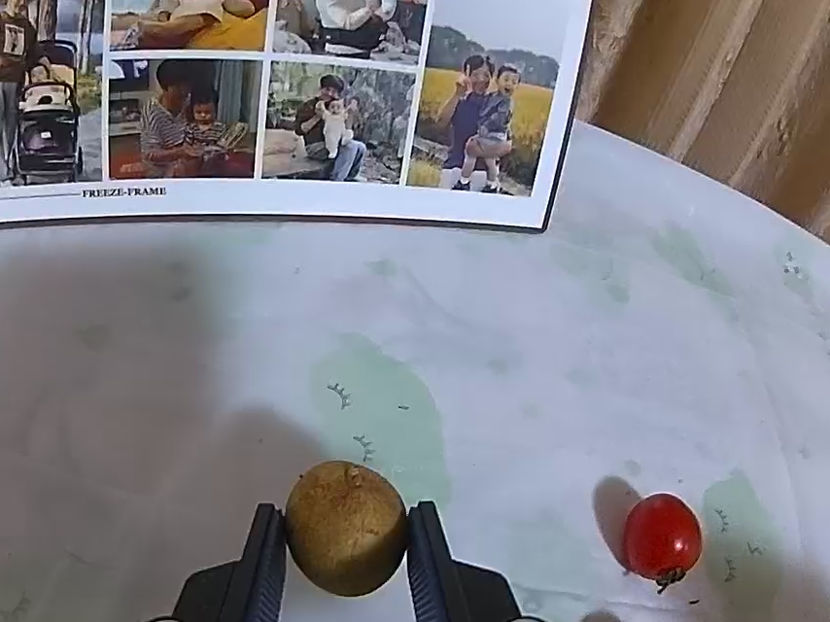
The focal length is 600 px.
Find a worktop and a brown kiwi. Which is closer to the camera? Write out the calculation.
Worktop: at (156, 360), depth ≈ 20.0 cm
Brown kiwi: at (346, 528), depth ≈ 12.2 cm
Depths: 12.2 < 20.0
Closer to the camera: brown kiwi
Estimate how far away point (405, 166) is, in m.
0.26
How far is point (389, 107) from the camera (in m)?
0.24
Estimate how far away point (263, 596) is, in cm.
9.9
